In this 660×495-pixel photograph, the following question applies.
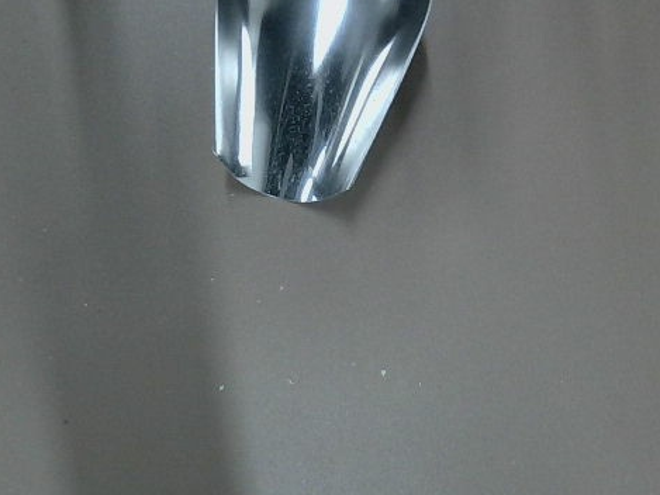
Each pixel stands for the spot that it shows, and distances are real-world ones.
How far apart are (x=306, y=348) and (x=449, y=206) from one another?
0.104 meters

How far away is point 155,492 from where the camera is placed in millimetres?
336

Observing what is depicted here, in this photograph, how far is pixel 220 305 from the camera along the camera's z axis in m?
0.335

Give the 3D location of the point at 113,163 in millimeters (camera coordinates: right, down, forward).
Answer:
(-112, -43, 331)

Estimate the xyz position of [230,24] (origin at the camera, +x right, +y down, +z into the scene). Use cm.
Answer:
(-5.0, -11.1, 32.3)

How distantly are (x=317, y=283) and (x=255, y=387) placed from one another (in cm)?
6.3

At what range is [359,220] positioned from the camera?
33.6 cm

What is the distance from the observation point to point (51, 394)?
1.092ft

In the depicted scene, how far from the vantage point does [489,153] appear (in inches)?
13.29

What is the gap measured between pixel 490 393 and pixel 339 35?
19.7cm

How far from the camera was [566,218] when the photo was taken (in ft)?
1.116

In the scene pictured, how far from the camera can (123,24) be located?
32.9cm

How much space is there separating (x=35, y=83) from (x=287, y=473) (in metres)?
0.240

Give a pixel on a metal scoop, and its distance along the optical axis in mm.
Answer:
(321, 56), 320 mm

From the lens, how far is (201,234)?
1.094 ft
